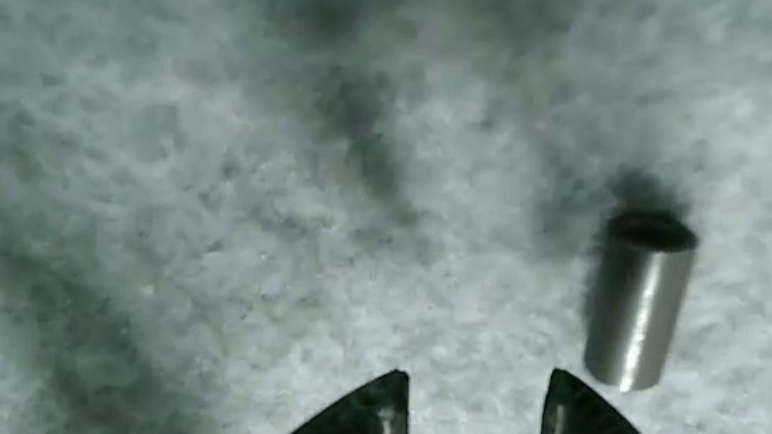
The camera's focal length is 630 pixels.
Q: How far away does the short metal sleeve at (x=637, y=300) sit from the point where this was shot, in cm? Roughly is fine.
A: Looks like 13 cm.
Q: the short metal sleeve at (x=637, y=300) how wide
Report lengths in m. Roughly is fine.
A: 0.02 m wide.
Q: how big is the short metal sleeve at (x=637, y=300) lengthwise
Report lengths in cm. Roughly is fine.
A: About 4 cm, I think.
